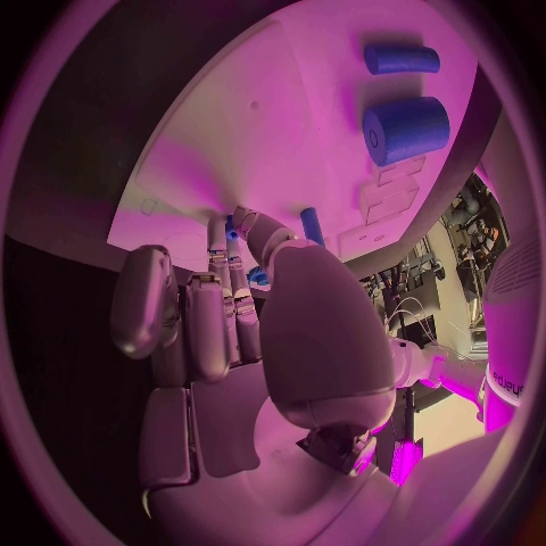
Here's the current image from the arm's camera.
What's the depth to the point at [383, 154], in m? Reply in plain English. It's about 0.068 metres away.
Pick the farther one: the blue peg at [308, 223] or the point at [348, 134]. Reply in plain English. The blue peg at [308, 223] lies farther out.
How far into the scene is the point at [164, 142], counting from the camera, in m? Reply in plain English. 0.067 metres, roughly.
